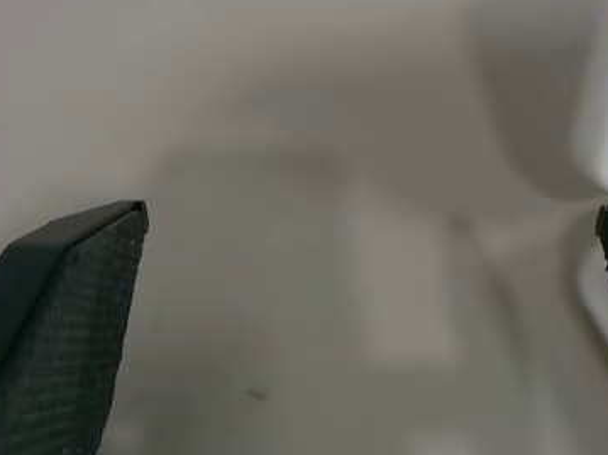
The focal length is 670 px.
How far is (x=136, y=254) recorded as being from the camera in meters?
0.102

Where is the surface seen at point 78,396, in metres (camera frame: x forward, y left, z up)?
(0.079, 0.025, -0.019)

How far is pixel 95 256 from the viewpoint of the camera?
0.272 feet

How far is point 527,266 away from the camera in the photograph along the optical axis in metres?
0.176

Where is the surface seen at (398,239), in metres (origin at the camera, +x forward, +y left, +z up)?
(0.180, -0.025, -0.003)

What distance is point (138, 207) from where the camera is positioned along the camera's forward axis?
4.06 inches

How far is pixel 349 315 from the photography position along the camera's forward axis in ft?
0.537

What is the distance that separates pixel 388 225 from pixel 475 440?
5.9cm

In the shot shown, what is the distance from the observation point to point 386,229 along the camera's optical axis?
7.12 inches

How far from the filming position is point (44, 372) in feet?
0.228

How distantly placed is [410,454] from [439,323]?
0.033m

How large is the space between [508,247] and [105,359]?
122 mm

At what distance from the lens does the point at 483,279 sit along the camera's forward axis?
6.83 inches

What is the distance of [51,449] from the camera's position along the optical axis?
0.235ft

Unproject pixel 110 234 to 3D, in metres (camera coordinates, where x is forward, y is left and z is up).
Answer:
(0.089, 0.025, -0.001)
